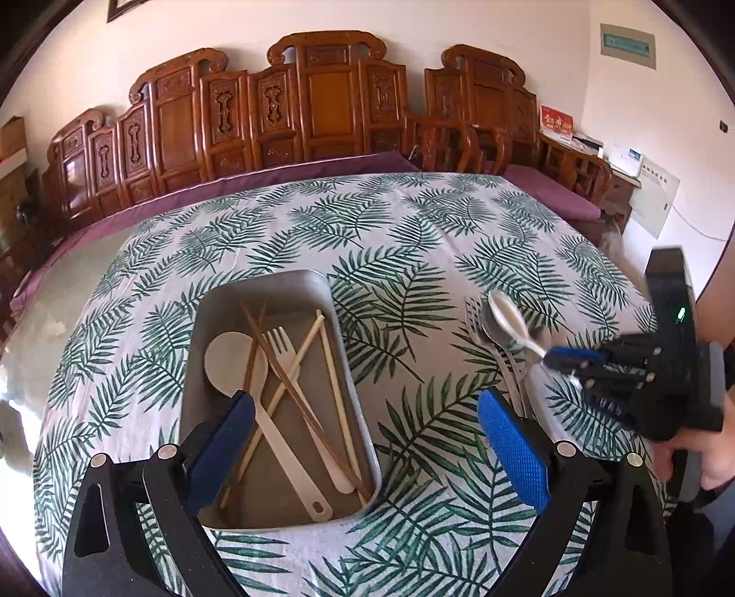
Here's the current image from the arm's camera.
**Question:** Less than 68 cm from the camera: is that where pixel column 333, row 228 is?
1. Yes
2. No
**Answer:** 1. Yes

